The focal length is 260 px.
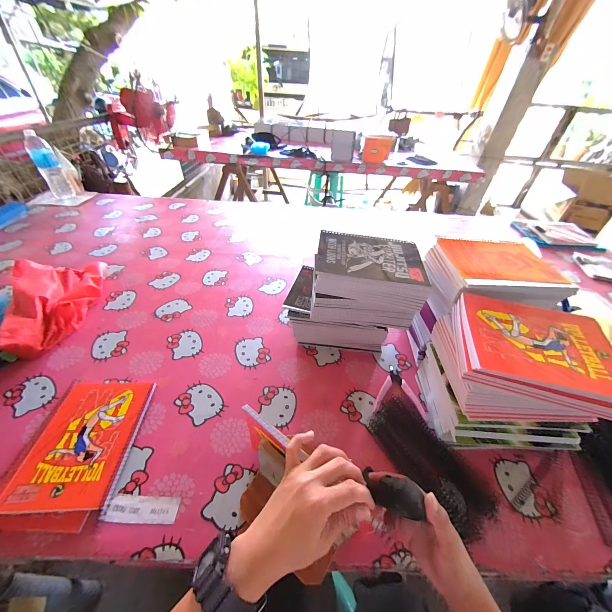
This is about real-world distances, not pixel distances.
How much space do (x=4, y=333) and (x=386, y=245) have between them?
2.535ft

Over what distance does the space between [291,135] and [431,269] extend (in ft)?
7.57

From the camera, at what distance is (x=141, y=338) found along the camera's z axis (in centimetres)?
60.4

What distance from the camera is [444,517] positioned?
26.7cm

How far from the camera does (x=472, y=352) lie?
36.1 centimetres

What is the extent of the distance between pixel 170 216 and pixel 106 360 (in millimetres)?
722

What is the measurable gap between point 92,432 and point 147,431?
85 mm

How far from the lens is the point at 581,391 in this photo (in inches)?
12.96

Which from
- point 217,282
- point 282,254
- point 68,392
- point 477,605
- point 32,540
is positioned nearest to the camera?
point 477,605

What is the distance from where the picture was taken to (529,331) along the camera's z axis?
0.39 m

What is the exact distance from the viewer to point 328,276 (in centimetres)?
45.5

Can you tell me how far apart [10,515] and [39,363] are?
0.927ft

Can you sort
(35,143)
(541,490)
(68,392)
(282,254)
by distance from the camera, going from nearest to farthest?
(541,490)
(68,392)
(282,254)
(35,143)

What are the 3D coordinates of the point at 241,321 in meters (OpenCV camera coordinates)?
(-0.164, 0.041, 0.659)

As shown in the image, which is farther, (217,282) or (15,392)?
(217,282)

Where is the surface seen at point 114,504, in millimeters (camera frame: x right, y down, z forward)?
(-282, 292, 380)

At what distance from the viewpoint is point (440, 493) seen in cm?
40.7

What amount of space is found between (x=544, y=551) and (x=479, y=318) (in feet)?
1.10

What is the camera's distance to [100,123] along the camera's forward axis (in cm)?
140.7

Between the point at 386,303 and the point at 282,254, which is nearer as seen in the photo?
the point at 386,303

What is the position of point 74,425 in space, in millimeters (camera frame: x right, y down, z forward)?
(-399, 205, 445)

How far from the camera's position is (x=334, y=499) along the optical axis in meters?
0.24

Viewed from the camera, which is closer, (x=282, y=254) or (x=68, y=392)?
(x=68, y=392)
